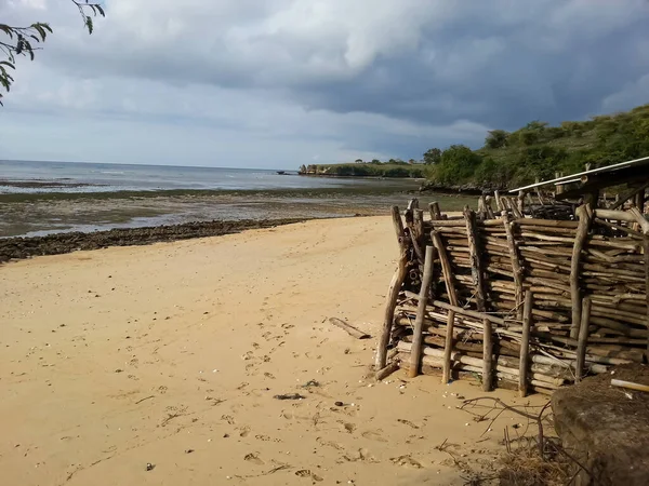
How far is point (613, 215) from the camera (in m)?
4.656
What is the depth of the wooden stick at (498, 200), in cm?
774.2
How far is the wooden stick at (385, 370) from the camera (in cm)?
592.6
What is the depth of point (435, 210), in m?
6.137
